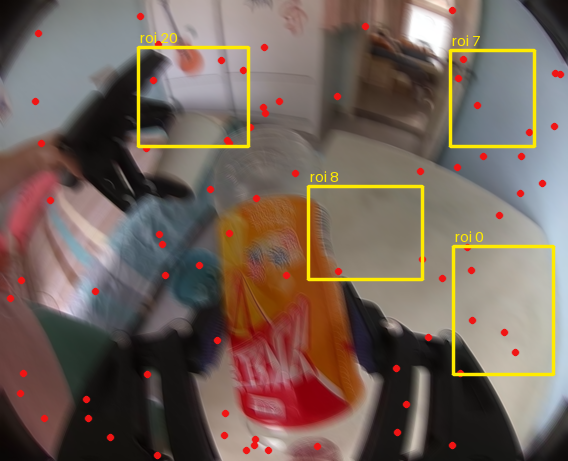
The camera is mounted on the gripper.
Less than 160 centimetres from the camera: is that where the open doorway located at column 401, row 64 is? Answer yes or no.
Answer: no
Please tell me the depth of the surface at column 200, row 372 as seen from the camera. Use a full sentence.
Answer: The camera's distance to the surface at column 200, row 372 comes out to 6.2 centimetres.
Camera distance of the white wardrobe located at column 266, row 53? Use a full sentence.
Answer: Seen from the camera, the white wardrobe located at column 266, row 53 lies at a depth of 123.1 centimetres.
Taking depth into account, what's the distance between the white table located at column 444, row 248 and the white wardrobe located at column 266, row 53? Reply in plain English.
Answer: Straight-line distance, the white table located at column 444, row 248 to the white wardrobe located at column 266, row 53: 173.0 centimetres.
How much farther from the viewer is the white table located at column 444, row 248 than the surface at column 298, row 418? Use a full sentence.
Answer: Measured from the camera, the white table located at column 444, row 248 sits behind the surface at column 298, row 418 by 19.0 centimetres.
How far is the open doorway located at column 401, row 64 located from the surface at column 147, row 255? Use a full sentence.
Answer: From the open doorway located at column 401, row 64 to the surface at column 147, row 255 it is 382.3 centimetres.
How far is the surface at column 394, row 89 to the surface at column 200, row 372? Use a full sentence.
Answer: The distance of the surface at column 394, row 89 from the surface at column 200, row 372 is about 375.8 centimetres.
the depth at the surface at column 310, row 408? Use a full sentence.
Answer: From where the picture was taken, the surface at column 310, row 408 is about 6.2 centimetres away.
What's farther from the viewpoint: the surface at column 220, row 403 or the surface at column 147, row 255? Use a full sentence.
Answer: As for the surface at column 220, row 403 and the surface at column 147, row 255, the farther away is the surface at column 147, row 255.
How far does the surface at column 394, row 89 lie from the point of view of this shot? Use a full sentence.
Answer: The surface at column 394, row 89 is at a depth of 252.7 centimetres.
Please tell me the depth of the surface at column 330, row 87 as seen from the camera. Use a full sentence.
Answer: Looking through the camera, the surface at column 330, row 87 is about 156.6 centimetres away.
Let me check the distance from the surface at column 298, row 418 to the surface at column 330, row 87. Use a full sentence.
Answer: The actual distance between the surface at column 298, row 418 and the surface at column 330, row 87 is close to 204.6 centimetres.
